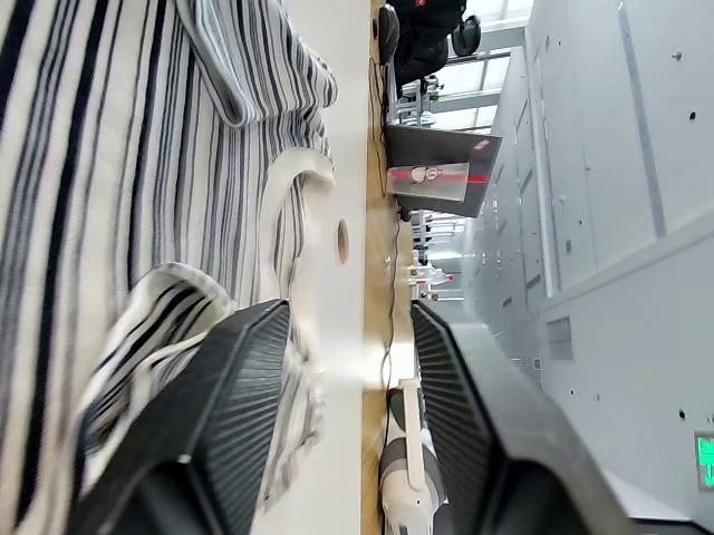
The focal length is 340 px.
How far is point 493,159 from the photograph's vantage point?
27.76 inches

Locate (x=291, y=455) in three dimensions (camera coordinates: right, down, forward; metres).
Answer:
(-0.038, 0.102, 0.208)

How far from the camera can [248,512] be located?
2.94 inches

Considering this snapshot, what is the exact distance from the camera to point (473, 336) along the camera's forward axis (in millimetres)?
73

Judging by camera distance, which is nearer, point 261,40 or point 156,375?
point 156,375

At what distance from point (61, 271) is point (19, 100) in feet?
0.129

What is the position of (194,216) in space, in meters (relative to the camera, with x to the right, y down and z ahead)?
(-0.061, -0.028, 0.131)

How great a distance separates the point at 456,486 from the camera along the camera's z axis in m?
0.072

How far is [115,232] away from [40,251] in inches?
0.82

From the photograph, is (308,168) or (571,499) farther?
(308,168)

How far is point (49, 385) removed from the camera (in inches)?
3.13

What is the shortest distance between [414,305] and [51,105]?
107 mm

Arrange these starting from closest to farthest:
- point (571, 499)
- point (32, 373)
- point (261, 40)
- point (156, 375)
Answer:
point (571, 499)
point (32, 373)
point (156, 375)
point (261, 40)

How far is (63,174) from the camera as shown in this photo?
0.084 metres

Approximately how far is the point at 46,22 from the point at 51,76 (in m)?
0.013

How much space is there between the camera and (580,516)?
4.8cm

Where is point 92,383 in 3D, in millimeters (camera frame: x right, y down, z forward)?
(-69, 25, 89)

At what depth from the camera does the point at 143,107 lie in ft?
0.358

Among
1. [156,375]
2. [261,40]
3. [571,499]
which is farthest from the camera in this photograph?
[261,40]

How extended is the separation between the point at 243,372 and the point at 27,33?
3.67 inches

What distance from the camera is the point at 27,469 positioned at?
2.91 inches

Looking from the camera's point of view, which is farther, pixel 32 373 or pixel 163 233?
pixel 163 233

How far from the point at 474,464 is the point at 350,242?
333mm
